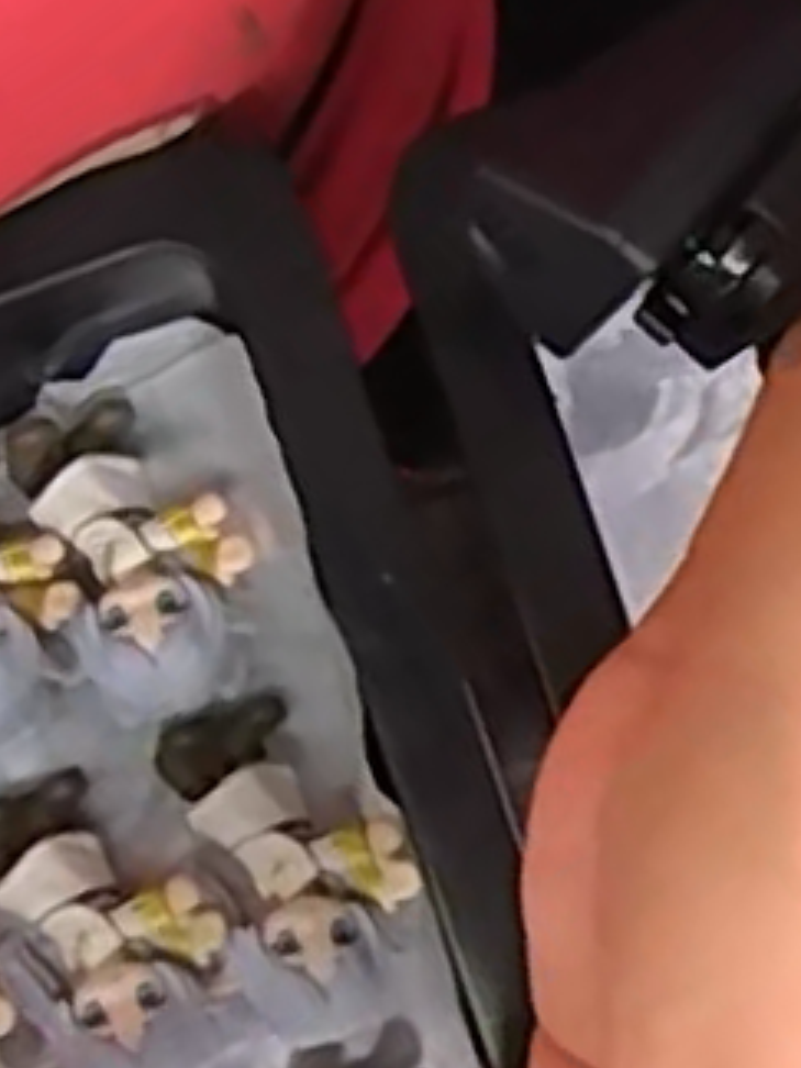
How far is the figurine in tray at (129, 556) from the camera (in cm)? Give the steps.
Edge pixels: (89, 398), (200, 710)
Actual span ≈ 6.3 cm
Span in pixels = √((200 - 89)² + (710 - 398)²) = 331 px
Focal length ≈ 1860 px
Depth = focal length · actual span / span in pixels = 1860 · 6.3 / 331 = 35.4 cm
